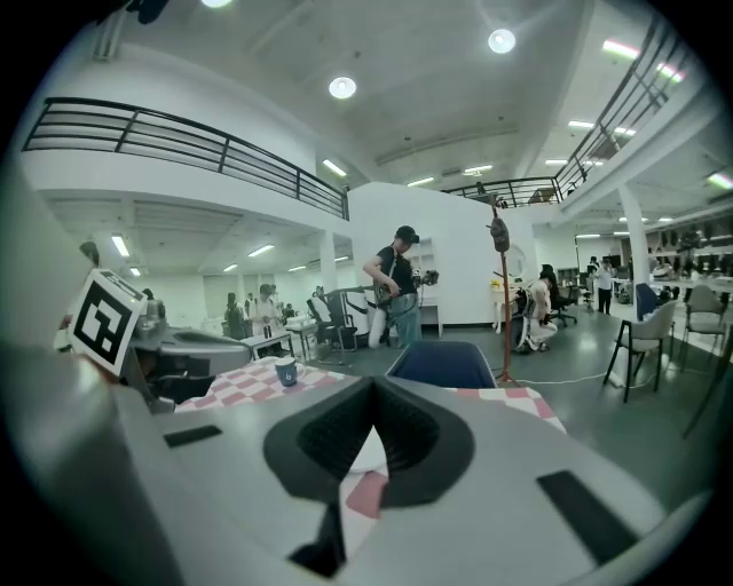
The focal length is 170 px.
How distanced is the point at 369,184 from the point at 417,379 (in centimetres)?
435.6

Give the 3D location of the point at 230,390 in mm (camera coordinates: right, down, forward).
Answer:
(-533, 368, 489)

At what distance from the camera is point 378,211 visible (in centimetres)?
374.6

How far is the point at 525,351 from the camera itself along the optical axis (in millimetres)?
1836

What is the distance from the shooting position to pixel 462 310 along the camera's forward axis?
3.142 meters

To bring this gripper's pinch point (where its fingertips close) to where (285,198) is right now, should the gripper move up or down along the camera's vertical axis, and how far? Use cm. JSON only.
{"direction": "up", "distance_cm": 168.7}

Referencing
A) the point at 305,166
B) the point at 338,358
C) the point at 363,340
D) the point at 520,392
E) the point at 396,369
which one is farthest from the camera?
the point at 305,166

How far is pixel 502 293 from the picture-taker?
2652 mm

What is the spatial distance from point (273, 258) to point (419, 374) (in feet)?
17.467

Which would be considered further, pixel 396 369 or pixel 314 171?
pixel 314 171

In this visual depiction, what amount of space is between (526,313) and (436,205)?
257.0 centimetres

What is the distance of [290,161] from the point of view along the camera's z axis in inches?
113.57

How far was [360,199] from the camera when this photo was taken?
394.5cm

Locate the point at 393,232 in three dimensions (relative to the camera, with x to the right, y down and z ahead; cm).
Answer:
(44.1, -129.9, 361.7)

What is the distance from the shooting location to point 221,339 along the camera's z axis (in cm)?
16.1

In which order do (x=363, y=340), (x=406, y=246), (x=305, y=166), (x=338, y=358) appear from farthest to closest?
1. (x=305, y=166)
2. (x=363, y=340)
3. (x=338, y=358)
4. (x=406, y=246)

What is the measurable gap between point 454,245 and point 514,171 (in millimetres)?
3830

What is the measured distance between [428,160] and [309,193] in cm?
411.3

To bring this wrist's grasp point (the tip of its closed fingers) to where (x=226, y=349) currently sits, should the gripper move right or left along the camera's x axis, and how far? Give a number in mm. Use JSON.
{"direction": "left", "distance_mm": 152}

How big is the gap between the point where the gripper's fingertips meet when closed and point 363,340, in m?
2.893

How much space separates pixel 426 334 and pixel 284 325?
2624mm

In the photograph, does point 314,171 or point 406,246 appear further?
point 314,171

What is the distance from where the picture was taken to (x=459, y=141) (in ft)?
13.327

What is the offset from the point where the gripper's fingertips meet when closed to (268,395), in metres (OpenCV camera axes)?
(-0.348, 0.296, 0.380)

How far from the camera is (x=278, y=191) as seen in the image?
2.494 metres

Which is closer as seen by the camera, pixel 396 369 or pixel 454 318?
pixel 396 369

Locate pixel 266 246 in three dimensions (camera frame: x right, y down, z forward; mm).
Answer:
(-2464, -1070, 3562)
